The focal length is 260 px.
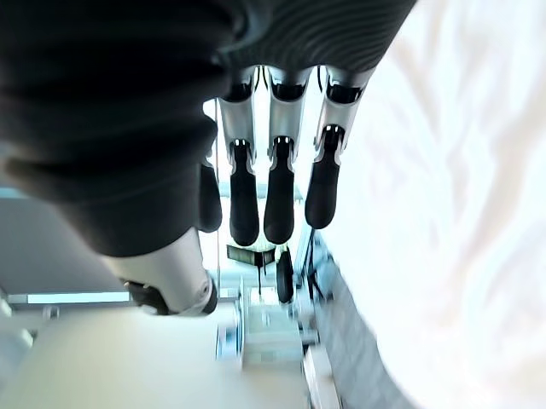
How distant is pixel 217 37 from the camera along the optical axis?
1.99 inches

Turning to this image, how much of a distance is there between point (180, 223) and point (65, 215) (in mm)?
24

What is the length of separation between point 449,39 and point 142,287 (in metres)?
0.327

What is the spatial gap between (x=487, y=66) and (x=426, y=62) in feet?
0.237

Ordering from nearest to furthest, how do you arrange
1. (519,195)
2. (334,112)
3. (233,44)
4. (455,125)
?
(233,44) → (334,112) → (519,195) → (455,125)

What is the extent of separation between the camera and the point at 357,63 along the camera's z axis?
0.082 meters

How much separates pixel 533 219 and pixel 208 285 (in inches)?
9.34

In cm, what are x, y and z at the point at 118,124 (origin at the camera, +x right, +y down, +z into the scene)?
(-2.7, -1.6, 4.7)

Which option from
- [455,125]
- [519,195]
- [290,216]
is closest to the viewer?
[290,216]

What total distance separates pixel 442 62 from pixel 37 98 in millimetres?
326

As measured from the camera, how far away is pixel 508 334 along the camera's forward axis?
0.692 ft

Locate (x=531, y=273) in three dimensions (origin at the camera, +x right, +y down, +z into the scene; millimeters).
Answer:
(199, 45, 189)

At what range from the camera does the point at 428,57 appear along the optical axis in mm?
267

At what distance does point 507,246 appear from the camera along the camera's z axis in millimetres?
206

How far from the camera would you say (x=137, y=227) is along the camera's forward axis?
61mm

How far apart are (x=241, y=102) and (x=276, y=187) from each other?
0.154 feet

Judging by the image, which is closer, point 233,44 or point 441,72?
point 233,44

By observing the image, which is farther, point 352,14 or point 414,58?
point 414,58

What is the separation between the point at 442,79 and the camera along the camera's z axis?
254mm

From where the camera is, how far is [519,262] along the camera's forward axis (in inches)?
7.78

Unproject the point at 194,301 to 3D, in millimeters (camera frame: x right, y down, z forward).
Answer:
(-25, 31, 92)

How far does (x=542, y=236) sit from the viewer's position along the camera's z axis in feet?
0.593

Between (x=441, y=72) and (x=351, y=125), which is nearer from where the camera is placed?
(x=351, y=125)
